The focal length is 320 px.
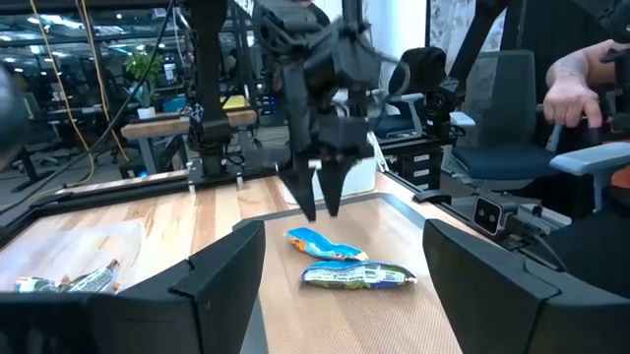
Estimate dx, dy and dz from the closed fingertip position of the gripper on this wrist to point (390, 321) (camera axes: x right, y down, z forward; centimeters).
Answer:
(6.1, 11.9, 20.2)

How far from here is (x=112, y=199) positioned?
69.2cm

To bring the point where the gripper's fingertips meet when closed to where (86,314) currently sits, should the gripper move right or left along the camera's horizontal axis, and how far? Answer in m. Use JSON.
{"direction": "left", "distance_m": 0.036}

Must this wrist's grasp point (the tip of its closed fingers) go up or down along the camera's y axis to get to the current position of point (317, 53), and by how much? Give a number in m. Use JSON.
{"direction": "up", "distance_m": 0.163}

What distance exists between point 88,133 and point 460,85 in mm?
4055

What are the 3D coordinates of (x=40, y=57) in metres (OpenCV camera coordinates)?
(-2.903, -1.295, 3.310)

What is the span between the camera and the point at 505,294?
67 mm

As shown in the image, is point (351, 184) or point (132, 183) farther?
point (132, 183)

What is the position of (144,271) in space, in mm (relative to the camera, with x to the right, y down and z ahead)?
(-238, 125, 434)

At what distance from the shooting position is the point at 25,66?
330.9 centimetres

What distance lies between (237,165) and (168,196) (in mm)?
168

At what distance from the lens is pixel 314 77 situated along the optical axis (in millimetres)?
362

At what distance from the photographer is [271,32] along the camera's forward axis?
0.40 metres

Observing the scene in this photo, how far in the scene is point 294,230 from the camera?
18.19 inches

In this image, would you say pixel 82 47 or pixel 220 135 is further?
pixel 82 47

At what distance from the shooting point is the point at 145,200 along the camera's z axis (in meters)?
0.70

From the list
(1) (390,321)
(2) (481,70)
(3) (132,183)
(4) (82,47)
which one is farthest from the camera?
(4) (82,47)

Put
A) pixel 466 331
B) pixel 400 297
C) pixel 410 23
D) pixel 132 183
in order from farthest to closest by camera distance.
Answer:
pixel 410 23 → pixel 132 183 → pixel 400 297 → pixel 466 331

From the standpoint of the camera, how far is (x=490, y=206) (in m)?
0.42

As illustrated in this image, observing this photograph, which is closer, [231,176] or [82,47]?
[231,176]

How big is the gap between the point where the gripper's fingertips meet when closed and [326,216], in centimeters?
43.0

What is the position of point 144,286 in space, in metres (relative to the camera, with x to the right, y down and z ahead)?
(-0.034, 0.021, 0.062)

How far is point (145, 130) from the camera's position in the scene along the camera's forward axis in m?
1.84

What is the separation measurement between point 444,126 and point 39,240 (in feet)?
2.97

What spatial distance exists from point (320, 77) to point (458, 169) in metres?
1.65

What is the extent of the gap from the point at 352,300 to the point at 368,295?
0.73 inches

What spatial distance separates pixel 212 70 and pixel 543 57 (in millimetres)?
1749
